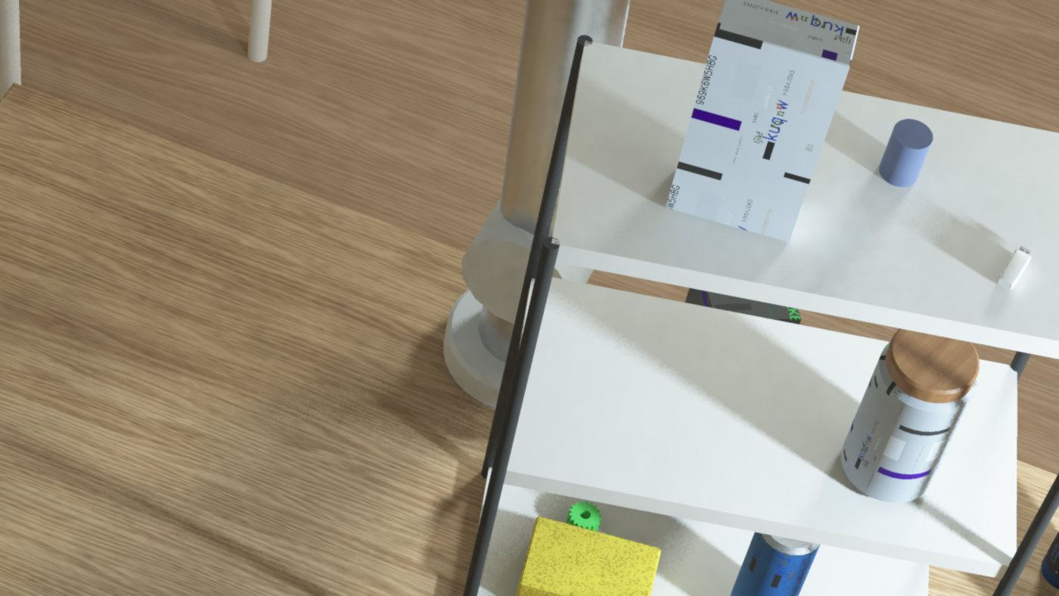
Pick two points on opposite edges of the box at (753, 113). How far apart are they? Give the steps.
Actual size ≈ 8.5 cm
Edge pixels: (697, 98), (825, 134)
Size in the image = sqrt((825 - 697)^2 + (134 - 98)^2) = 133 px
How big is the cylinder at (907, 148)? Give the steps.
Actual size ≈ 4.7 cm
Edge pixels: (893, 185), (918, 121)
Size in the image = sqrt((918 - 893)^2 + (185 - 121)^2) = 69 px
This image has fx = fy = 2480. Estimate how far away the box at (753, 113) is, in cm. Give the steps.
Depth = focal length * actual size / size in the image = 2480 * 8.5 / 133 = 158.5 cm
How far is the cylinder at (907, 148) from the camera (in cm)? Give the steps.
Depth = focal length * actual size / size in the image = 2480 * 4.7 / 69 = 168.9 cm
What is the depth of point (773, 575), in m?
2.014
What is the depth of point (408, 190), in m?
3.493
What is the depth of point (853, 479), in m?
1.863
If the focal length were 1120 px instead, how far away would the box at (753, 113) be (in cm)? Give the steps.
Depth = focal length * actual size / size in the image = 1120 * 8.5 / 133 = 71.6 cm
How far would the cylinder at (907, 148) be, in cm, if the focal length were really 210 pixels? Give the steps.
Depth = focal length * actual size / size in the image = 210 * 4.7 / 69 = 14.3 cm
